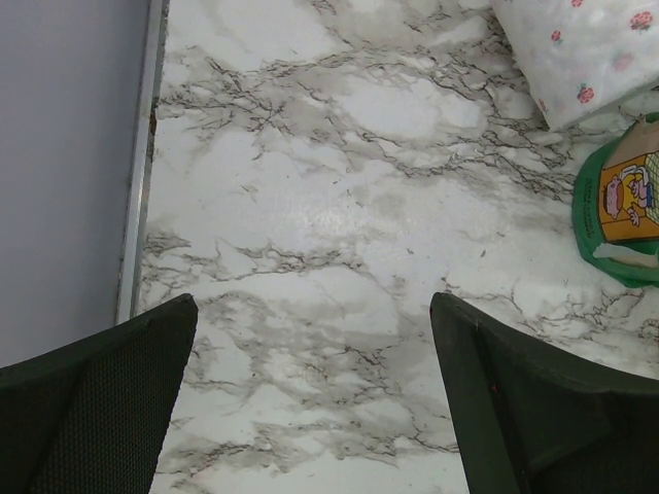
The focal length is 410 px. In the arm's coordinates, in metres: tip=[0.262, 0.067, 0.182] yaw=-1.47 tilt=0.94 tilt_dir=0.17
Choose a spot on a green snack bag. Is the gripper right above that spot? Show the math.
Green snack bag: at (616, 185)
Going straight down, the gripper lands at: (342, 289)
Error right in the picture ≈ 0.172 m
Error up in the picture ≈ 0.064 m
Picture right, in the arm's axes = (cos(yaw), sin(yaw)) = (cos(-1.47), sin(-1.47)) = (0.101, -0.995)
Picture up, in the arm's axes = (-sin(yaw), cos(yaw)) = (0.995, 0.101)
Move = error right × picture right + error up × picture up = 0.172 × (0.101, -0.995) + 0.064 × (0.995, 0.101) = (0.081, -0.165) m
New position = tip + move = (0.262, 0.067) + (0.081, -0.165) = (0.343, -0.098) m
Distance to move = √(0.081² + (-0.165)²) = 0.184 m
Lined up (within 0.02 m)? 0.184 ≥ 0.02, so no
